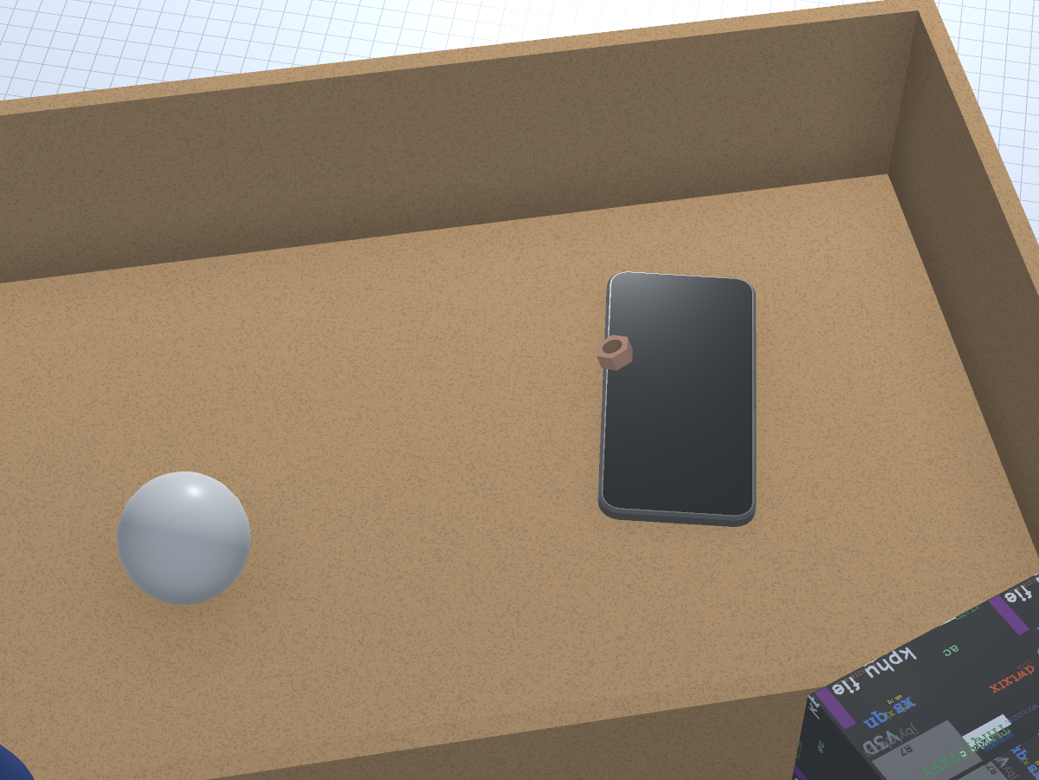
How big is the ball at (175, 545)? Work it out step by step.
Real span ~ 6.0 cm
Opposite edges: (137, 585), (230, 491)
Span in the image = sqrt((230 - 137)**2 + (585 - 491)**2) = 132 px
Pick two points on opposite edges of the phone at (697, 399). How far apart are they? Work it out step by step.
Real span ~ 7.5 cm
Opposite edges: (603, 395), (755, 402)
Span in the image = sqrt((755 - 603)**2 + (402 - 395)**2) = 152 px
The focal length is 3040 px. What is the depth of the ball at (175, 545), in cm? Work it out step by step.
Depth = focal length * real span / span in the image = 3040 * 6.0 / 132 = 138.2 cm
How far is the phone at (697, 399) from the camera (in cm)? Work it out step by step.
Depth = focal length * real span / span in the image = 3040 * 7.5 / 152 = 150.0 cm
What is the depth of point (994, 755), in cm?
112.6
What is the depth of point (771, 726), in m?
1.272
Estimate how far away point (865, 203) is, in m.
1.601
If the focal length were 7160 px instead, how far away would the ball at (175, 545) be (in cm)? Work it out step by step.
Depth = focal length * real span / span in the image = 7160 * 6.0 / 132 = 325.5 cm
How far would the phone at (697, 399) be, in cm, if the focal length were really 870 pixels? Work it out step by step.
Depth = focal length * real span / span in the image = 870 * 7.5 / 152 = 42.9 cm
